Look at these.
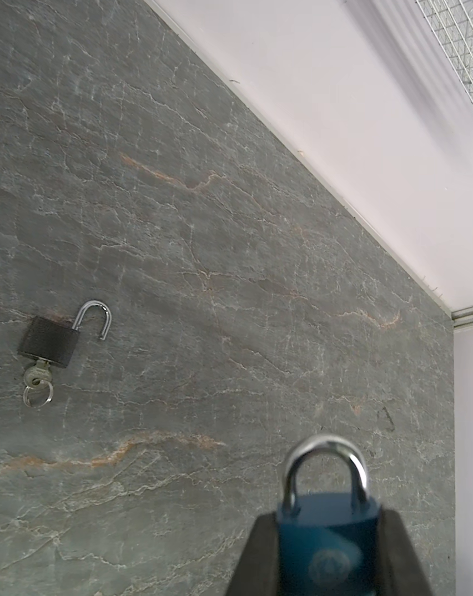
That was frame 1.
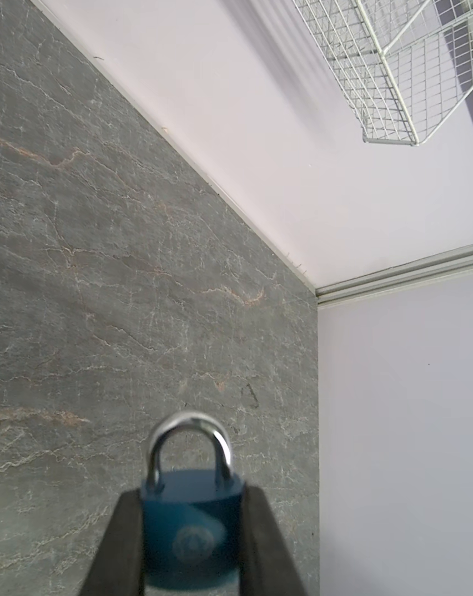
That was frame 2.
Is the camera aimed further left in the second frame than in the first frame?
no
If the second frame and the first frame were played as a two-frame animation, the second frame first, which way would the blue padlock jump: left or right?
right
